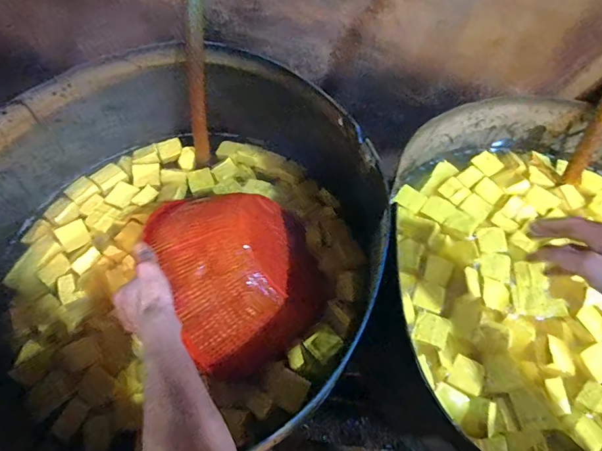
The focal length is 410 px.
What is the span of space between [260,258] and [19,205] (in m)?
0.421

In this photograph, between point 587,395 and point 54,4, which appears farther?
point 54,4

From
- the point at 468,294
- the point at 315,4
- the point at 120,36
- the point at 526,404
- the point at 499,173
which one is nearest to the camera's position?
the point at 526,404

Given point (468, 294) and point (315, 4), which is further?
point (315, 4)

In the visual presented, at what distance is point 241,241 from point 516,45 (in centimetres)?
97.5

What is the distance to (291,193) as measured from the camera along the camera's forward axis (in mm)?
723

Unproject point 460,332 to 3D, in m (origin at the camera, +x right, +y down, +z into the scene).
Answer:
(0.227, 0.152, 0.574)

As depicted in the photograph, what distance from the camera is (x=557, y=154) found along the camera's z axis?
725 mm

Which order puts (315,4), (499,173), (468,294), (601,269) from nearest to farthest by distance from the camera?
(601,269)
(468,294)
(499,173)
(315,4)

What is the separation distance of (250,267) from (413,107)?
0.901 m

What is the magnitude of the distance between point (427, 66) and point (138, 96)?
2.620ft

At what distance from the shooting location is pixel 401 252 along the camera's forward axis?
2.124 ft

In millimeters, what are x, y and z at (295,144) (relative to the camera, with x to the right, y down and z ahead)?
(-9, -147, 736)

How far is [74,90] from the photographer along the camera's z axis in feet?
2.042

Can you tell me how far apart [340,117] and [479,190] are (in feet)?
0.966

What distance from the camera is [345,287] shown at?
0.613 m

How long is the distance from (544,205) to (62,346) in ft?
2.582

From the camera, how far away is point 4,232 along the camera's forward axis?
0.636 meters

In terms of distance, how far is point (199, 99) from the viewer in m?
0.678

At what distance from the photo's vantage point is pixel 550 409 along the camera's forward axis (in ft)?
1.718

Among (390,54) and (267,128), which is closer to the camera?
(267,128)

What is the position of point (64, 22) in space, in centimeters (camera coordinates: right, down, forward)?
(-65.4, -56.2, 113.2)

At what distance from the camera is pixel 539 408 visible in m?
0.525
